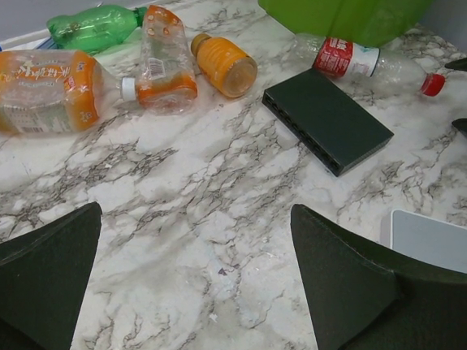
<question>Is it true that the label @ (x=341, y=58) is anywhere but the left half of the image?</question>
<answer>Yes</answer>
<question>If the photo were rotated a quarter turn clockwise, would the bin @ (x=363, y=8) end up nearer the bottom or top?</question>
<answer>Bottom</answer>
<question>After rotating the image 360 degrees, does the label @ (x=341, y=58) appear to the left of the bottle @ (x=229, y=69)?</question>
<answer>No</answer>
